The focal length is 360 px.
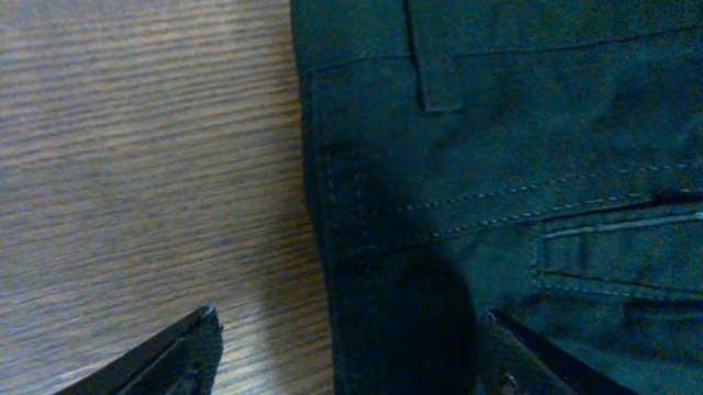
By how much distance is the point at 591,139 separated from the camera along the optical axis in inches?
4.57

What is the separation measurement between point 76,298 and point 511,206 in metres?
0.127

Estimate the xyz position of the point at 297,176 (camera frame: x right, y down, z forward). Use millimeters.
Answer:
(-17, -7, 119)

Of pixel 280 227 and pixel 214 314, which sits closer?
pixel 214 314

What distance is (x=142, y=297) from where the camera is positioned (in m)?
0.102

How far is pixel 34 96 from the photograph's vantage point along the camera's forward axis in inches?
3.84

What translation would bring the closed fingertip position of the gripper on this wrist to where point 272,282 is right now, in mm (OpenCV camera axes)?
(-24, -7, 19)

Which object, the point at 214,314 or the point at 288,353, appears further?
the point at 288,353

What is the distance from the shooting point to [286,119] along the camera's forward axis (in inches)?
4.69

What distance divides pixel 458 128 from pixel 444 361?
68mm

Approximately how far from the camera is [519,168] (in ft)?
0.362

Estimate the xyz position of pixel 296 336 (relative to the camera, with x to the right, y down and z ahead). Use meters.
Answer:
(-0.017, 0.045, 0.115)

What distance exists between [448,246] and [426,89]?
4.7 centimetres

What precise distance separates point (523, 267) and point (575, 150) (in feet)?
0.140

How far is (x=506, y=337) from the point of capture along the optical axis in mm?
78

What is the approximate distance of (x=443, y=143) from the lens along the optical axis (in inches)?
4.21

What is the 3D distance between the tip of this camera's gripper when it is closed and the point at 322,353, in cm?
2.9

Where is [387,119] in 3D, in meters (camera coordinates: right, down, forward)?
(0.011, -0.023, 0.104)

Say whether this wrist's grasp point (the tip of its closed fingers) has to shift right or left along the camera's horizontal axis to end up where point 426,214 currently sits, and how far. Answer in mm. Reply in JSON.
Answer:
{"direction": "right", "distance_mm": 23}

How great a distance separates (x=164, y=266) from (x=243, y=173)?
3.6 cm

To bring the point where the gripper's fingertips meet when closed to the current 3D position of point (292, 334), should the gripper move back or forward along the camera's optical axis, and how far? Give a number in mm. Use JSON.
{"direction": "forward", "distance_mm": 20}

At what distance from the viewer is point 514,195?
0.109 meters

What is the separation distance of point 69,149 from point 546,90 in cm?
14.5

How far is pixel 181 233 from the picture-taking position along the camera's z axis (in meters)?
0.107
